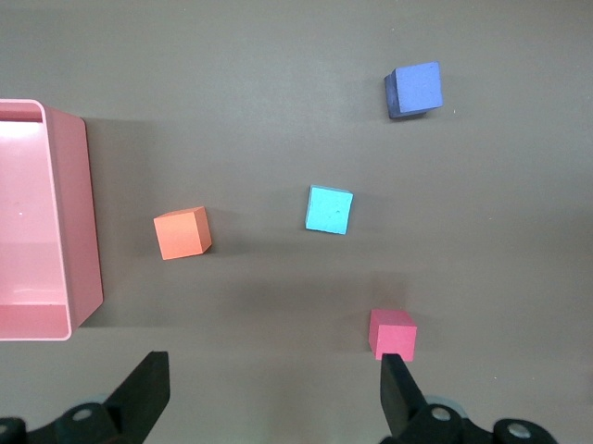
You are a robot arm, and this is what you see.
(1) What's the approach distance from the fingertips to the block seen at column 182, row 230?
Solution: about 34.8 cm
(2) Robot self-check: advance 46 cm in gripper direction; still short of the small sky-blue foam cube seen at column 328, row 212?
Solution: nope
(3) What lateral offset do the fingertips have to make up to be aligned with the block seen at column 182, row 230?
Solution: left: 15.7 cm
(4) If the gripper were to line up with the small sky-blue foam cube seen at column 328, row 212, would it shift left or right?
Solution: right
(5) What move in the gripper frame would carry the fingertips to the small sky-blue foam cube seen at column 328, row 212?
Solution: right: 5.1 cm, then up: 5.1 cm, then forward: 35.0 cm
